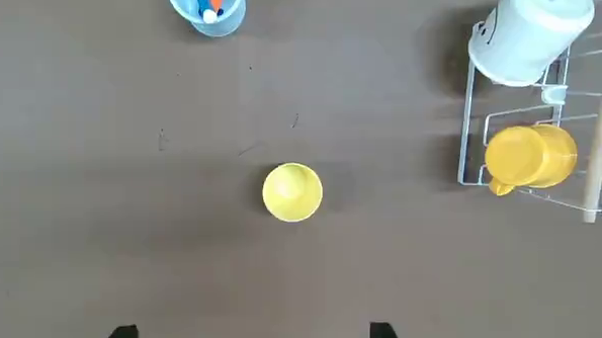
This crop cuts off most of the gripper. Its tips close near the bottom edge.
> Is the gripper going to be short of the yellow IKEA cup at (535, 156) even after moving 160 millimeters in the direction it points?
yes
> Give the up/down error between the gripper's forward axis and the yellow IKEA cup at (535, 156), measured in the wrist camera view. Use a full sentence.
The end-effector-frame vertical offset from the gripper line to the yellow IKEA cup at (535, 156) comes out to 58 millimeters up.
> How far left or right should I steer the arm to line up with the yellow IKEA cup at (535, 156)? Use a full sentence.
Seen from the wrist camera, the yellow IKEA cup at (535, 156) is offset from the fingertips by 280 millimeters to the right.
